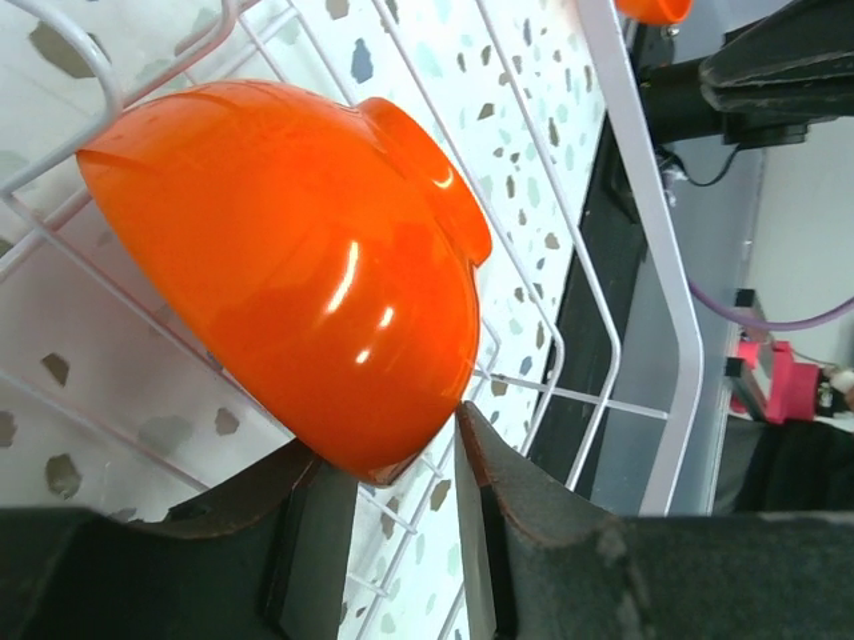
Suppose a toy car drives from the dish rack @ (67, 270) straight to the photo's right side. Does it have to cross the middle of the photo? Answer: yes
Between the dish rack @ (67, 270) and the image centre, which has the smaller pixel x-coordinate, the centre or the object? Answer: the object
